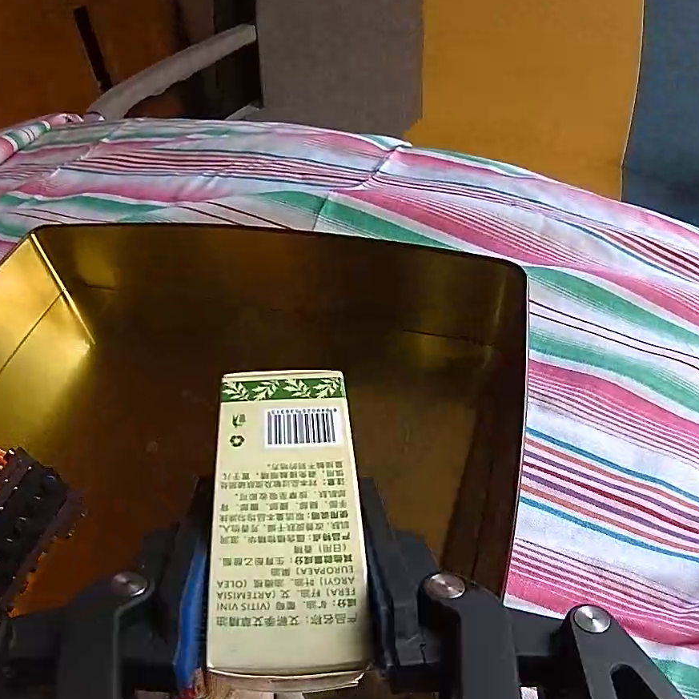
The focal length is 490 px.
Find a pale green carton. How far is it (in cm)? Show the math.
Location: (286, 504)
Edges: (210, 531), (363, 531)
Span in the image = 363 - 210 = 153 px
Physical span ≈ 3.0 cm
Depth = focal length * physical span / span in the image = 490 * 3.0 / 153 = 9.6 cm
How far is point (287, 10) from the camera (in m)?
0.805
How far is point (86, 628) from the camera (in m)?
0.064
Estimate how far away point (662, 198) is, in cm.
57.5
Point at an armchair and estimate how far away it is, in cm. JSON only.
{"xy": [526, 8], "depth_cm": 55.7}
